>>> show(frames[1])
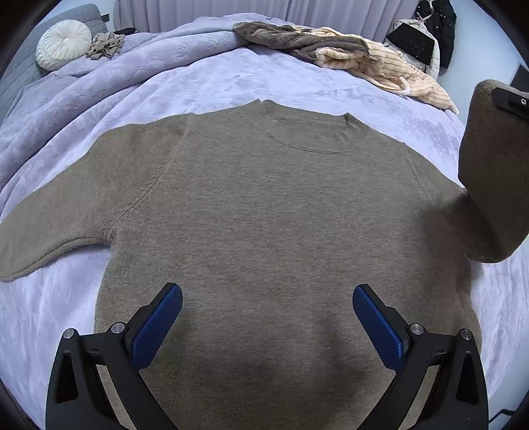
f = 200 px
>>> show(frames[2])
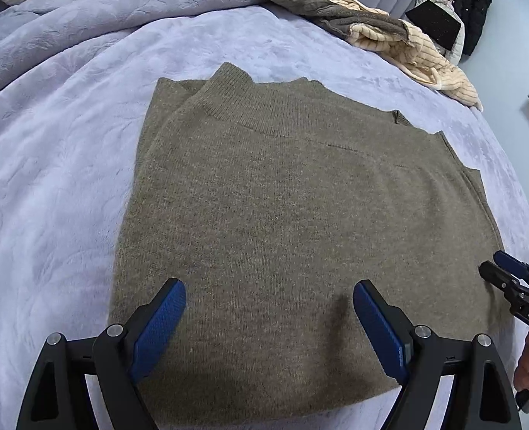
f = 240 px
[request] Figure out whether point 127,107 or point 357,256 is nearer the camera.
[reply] Point 357,256
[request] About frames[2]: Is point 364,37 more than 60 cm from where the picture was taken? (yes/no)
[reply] No
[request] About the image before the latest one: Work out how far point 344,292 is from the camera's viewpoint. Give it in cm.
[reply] 15.0 cm
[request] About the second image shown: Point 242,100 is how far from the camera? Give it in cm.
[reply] 20.2 cm
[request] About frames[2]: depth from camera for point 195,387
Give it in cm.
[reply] 9.3 cm
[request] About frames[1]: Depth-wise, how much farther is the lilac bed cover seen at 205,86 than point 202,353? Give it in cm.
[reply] 15.3 cm
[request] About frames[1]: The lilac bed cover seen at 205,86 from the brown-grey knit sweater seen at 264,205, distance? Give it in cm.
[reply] 25.5 cm
